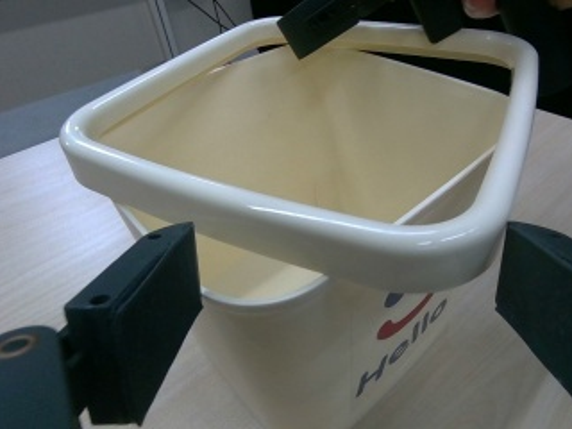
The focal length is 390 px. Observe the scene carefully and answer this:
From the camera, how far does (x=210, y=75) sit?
22.1 cm

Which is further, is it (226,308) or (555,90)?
(555,90)

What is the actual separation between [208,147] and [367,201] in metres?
0.12

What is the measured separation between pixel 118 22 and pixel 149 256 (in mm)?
1735

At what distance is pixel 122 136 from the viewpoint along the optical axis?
0.20 meters

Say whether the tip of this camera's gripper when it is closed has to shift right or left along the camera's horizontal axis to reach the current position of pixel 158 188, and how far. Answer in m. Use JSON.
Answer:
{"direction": "left", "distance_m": 0.058}

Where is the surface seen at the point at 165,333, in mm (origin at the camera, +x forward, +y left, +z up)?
(81, 24, -24)

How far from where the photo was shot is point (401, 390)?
21.6cm

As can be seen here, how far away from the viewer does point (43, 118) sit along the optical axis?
2188 millimetres

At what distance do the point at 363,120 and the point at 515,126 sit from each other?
0.408 feet

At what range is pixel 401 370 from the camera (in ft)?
0.69

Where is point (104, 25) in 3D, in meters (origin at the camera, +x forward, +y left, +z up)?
(1.506, 0.676, 0.707)

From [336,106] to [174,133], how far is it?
10.3cm

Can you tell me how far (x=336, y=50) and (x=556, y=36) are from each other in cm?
11.5

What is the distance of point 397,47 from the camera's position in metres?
0.21

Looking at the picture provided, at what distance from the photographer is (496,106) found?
0.18m

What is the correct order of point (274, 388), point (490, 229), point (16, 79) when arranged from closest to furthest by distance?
point (490, 229)
point (274, 388)
point (16, 79)

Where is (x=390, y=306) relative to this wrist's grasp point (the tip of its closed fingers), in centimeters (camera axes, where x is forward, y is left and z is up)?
(2.9, -2.0, -2.7)

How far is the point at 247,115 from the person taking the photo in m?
0.24

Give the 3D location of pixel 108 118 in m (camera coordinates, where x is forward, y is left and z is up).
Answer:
(0.188, 0.083, 0.045)

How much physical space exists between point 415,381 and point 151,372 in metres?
0.19

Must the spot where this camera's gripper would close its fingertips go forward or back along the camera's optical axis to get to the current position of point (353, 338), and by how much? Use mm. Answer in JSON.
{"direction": "forward", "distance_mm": 18}

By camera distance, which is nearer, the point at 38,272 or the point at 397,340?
the point at 397,340

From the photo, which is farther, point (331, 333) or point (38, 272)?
point (38, 272)

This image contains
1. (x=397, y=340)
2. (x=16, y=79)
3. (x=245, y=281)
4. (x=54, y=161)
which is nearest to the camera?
(x=397, y=340)

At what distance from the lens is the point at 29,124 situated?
2.15 m

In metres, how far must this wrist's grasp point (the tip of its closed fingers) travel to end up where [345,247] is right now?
0.02
